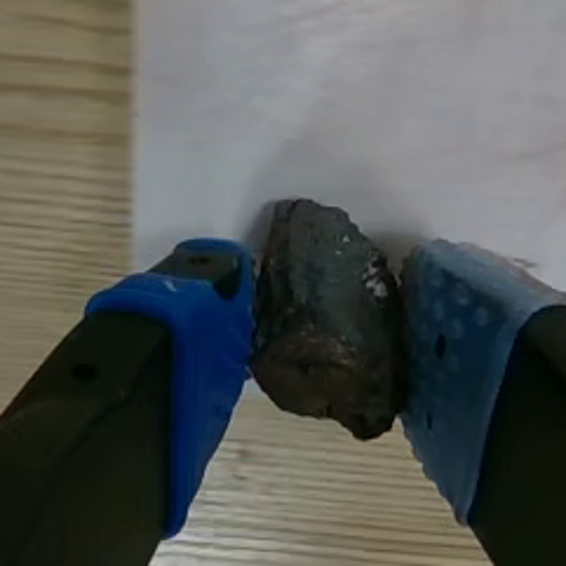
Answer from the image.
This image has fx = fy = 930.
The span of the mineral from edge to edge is 0.020 m.
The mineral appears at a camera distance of 0.126 m.
